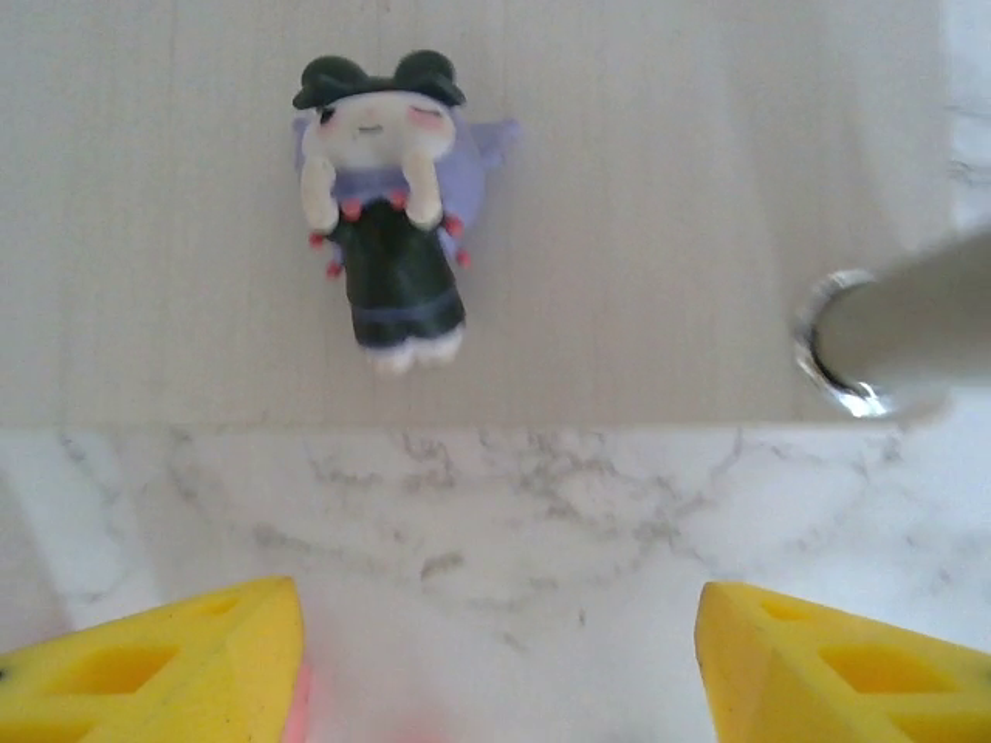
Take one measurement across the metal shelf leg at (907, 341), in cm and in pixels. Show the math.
True size ≈ 2.4 cm
Edge pixels: (886, 269), (924, 395)
Apparent size = √((924 − 886)² + (395 − 269)²) = 132 px
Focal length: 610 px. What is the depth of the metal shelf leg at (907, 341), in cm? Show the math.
Distance = focal length × true size ÷ apparent size = 610 × 2.4 ÷ 132 = 11.1 cm
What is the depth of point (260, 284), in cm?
13.9
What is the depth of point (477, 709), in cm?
19.5
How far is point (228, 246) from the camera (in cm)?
14.0
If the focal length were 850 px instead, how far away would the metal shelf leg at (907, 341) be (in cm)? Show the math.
Distance = focal length × true size ÷ apparent size = 850 × 2.4 ÷ 132 = 15.5 cm
